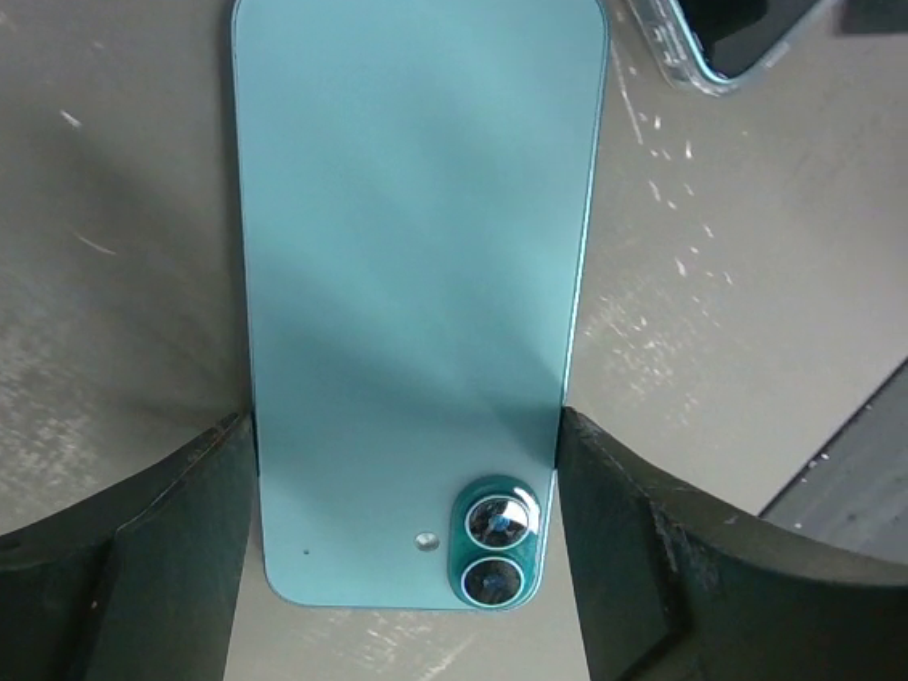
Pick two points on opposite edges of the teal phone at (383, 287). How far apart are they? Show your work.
Real span ~ 6.9 cm
Edge pixels: (246, 287), (577, 287)
Span in pixels = 577 - 246 = 331 px
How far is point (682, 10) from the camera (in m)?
0.14
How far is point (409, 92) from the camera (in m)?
0.12
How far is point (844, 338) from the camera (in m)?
0.22
